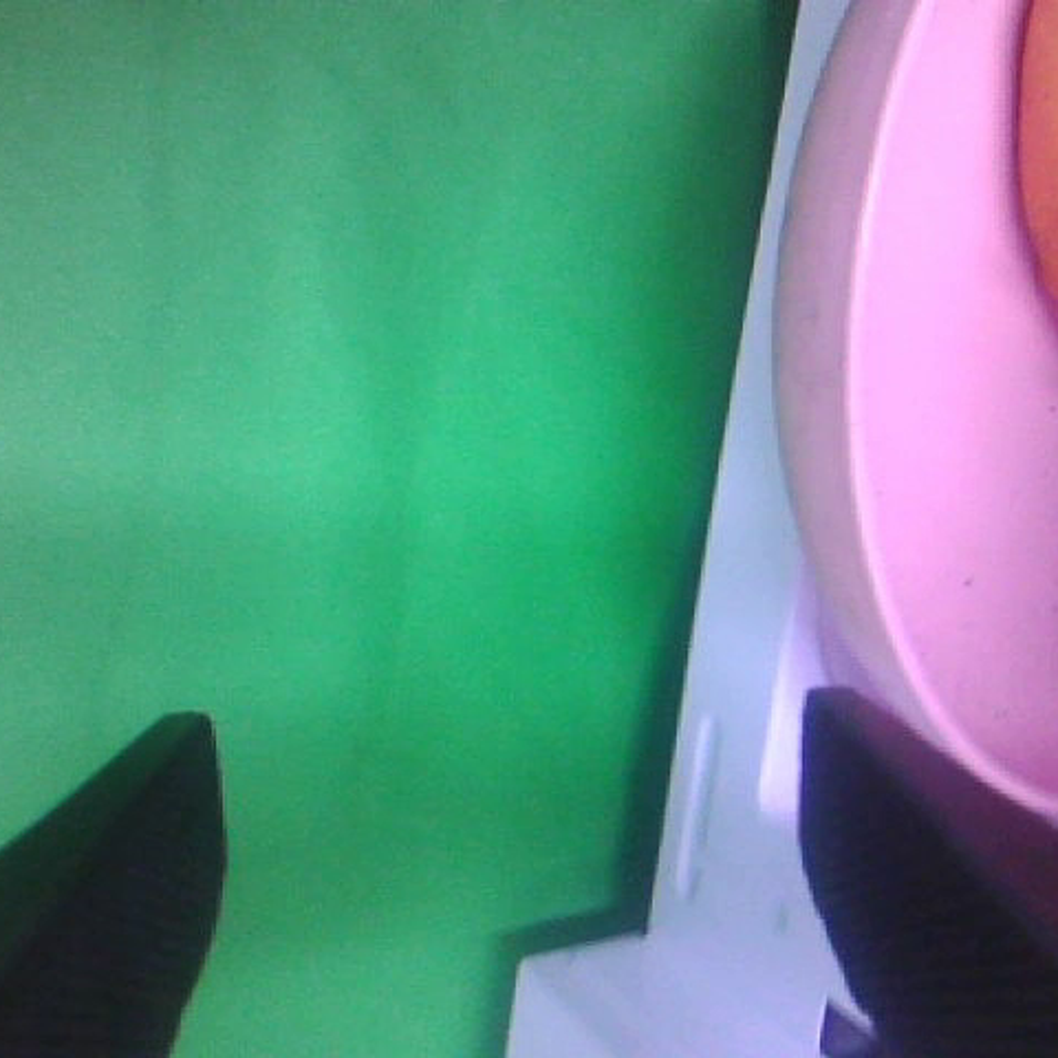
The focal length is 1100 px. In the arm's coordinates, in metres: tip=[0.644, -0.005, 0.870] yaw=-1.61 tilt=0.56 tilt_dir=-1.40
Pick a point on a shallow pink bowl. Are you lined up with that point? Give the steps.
Shallow pink bowl: at (999, 479)
Spot straight below the gripper: (194, 535)
Error right in the image ≈ 0.150 m
Error up in the image ≈ 0.006 m
Image right, in the arm's axes = (cos(yaw), sin(yaw)) = (cos(-1.61), sin(-1.61)) = (-0.039, -0.999)
Image up, in the arm's axes = (-sin(yaw), cos(yaw)) = (0.999, -0.039)
Move = error right * image right + error up * image up = 0.150 * (-0.039, -0.999) + 0.006 * (0.999, -0.039) = (0.000, -0.150) m
Goal = tip + move = (0.644, -0.005) + (0.000, -0.150) = (0.644, -0.155) m
Distance to move = sqrt(0.000^2 + (-0.150)^2) = 0.150 m
Lined up (within 0.02 m)? 0.150 >= 0.02, so no
